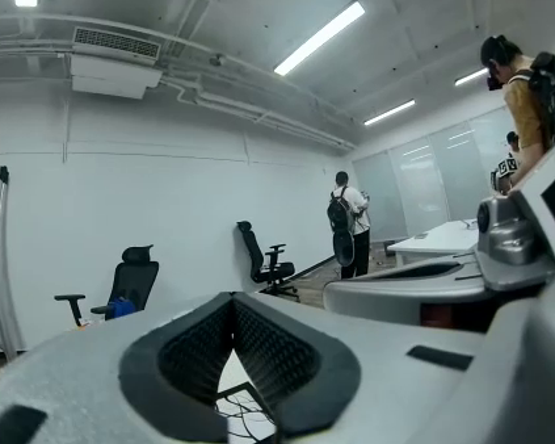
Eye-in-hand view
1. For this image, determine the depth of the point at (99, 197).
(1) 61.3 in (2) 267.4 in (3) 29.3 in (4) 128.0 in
1
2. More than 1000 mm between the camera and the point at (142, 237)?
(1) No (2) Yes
2
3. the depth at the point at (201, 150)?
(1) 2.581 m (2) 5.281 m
1
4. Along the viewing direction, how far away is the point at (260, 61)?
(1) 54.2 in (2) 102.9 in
2
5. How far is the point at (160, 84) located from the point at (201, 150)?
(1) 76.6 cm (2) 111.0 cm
2
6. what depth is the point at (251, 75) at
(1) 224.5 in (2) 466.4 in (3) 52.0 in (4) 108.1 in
4
